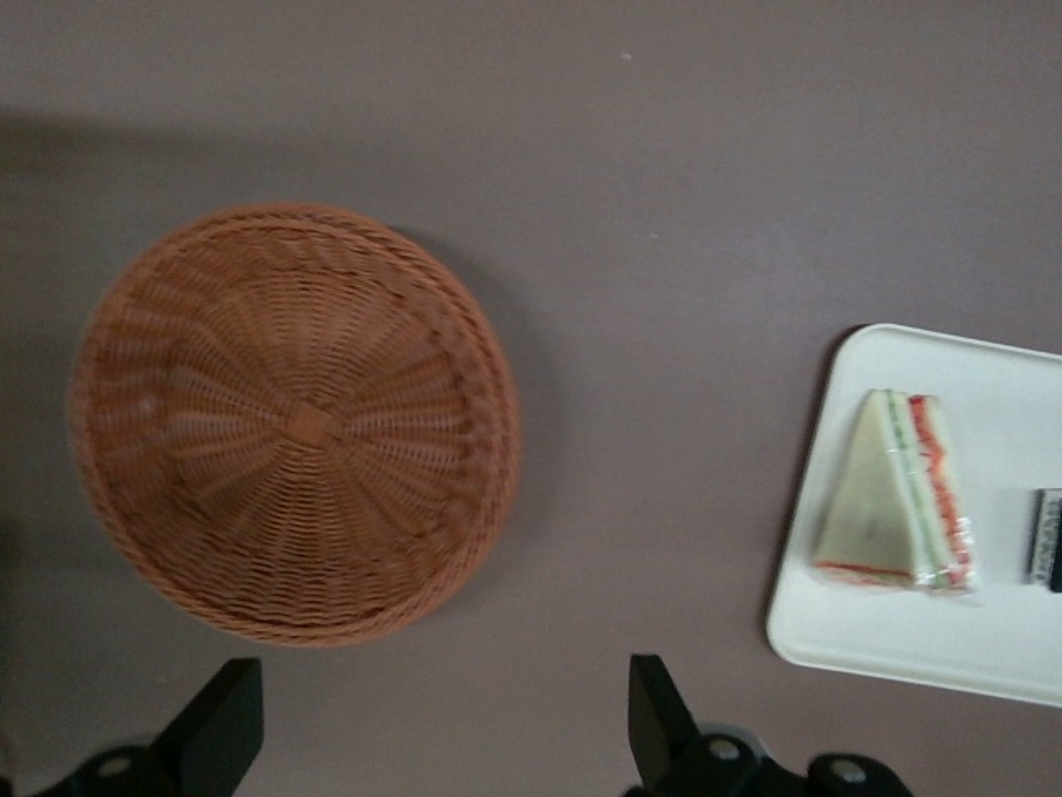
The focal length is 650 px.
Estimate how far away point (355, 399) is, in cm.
45.4
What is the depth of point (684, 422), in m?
0.472
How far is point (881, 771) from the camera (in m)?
0.094
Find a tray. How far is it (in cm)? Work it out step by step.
Pixel: (996, 648)
Endpoints: (910, 682), (965, 339)
Apparent span = √((965 - 910)² + (682 - 339)²) = 347 px
True span ≈ 26.8 cm
Distance = focal length × true span / apparent span = 650 × 26.8 / 347 = 50.2 cm
